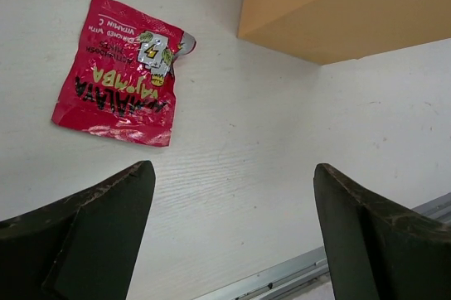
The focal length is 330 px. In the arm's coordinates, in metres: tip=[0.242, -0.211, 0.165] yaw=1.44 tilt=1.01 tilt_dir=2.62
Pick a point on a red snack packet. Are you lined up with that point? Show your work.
Red snack packet: at (116, 94)
Going straight down, the gripper lands at: (149, 154)
Error right in the picture: about -0.028 m
Error up in the picture: about 0.048 m
Picture right, in the arm's axes = (cos(yaw), sin(yaw)) = (cos(1.44), sin(1.44)) = (0.130, 0.991)
Picture up, in the arm's axes = (-sin(yaw), cos(yaw)) = (-0.991, 0.130)
Move = error right * picture right + error up * picture up = -0.028 * (0.130, 0.991) + 0.048 * (-0.991, 0.130) = (-0.051, -0.022) m
New position = tip + move = (0.242, -0.211) + (-0.051, -0.022) = (0.191, -0.233) m
Length of the move = sqrt((-0.051)^2 + (-0.022)^2) = 0.056 m
Lined up (within 0.02 m)? 0.056 >= 0.02, so no
